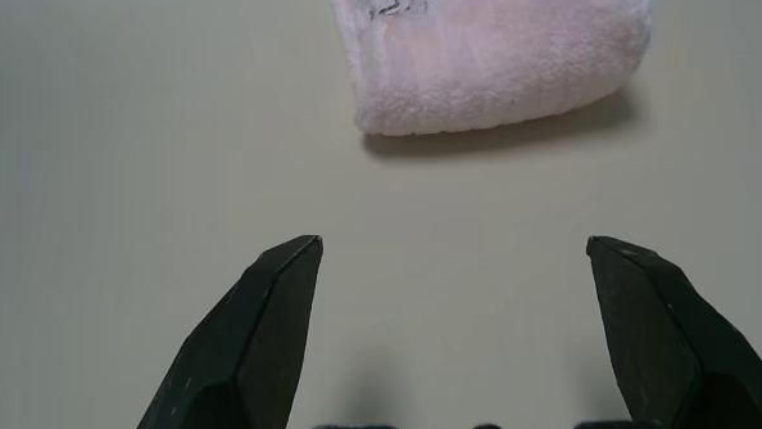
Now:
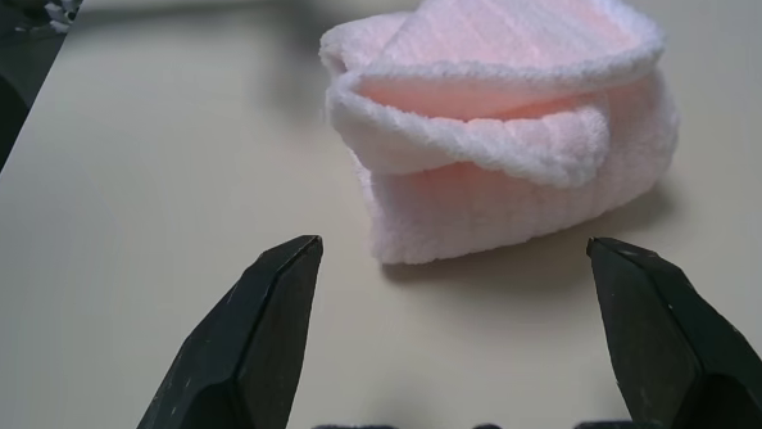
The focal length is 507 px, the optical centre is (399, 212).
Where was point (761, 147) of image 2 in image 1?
[721, 66]
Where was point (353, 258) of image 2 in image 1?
[335, 126]
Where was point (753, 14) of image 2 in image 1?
out of view
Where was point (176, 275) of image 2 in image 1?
[162, 126]
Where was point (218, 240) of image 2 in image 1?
[204, 99]
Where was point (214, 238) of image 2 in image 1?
[200, 96]
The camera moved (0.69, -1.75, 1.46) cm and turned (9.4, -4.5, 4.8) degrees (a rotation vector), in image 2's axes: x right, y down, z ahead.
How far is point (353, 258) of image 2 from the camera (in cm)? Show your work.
Same point in image 1: (335, 126)
Lens distortion: small
With the camera's turn undone = (335, 126) rotated by (-9.4, 4.5, -4.8) degrees = (372, 214)
Parallax in y = 214 - 258 = -44 px
Pixels from centre = 214 - 212 = 2 px
Depth = (focal length * move down - pixels from centre * move ahead) / parallax = (507 * (-1.75) - 2 * 1.46) / (-44) = (-887.25 - 2.92) / (-44) = -890.17 / (-44) = 20.2 cm
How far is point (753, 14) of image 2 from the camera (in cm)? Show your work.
Same point in image 1: out of view, so can't triangulate
Estimated depth: about 36.4 cm
